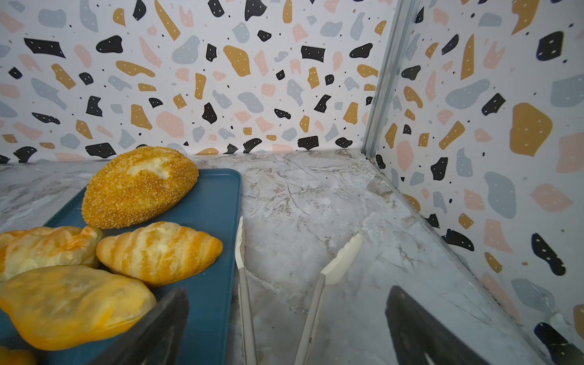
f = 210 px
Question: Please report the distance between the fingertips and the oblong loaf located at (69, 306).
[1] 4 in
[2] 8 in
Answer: [2] 8 in

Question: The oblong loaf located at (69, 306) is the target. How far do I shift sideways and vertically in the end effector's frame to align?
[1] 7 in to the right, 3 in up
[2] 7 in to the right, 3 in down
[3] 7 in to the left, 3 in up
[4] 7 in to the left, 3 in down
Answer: [4] 7 in to the left, 3 in down

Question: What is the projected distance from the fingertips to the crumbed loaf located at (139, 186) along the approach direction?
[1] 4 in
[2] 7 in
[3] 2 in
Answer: [2] 7 in

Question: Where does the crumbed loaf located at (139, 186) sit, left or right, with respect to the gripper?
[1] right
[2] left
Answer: [2] left

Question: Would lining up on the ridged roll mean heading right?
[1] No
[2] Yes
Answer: [1] No

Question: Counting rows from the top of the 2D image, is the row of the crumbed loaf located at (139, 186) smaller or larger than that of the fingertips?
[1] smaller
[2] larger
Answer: [1] smaller

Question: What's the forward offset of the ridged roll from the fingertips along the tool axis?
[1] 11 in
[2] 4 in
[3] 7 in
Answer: [2] 4 in

